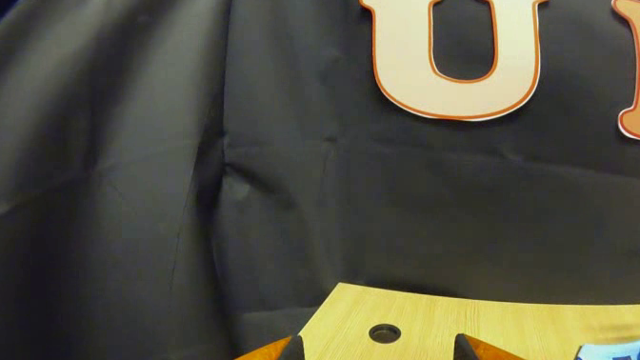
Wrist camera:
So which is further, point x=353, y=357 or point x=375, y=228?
Point x=375, y=228 is deeper.
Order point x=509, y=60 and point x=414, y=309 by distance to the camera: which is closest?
Point x=509, y=60 is the nearer one.
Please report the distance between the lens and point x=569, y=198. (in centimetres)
Depth: 35.9 centimetres.
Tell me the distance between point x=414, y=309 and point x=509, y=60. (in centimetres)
It's about 53.3 centimetres.
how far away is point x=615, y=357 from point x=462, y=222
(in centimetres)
Straight line: 39.4 centimetres.
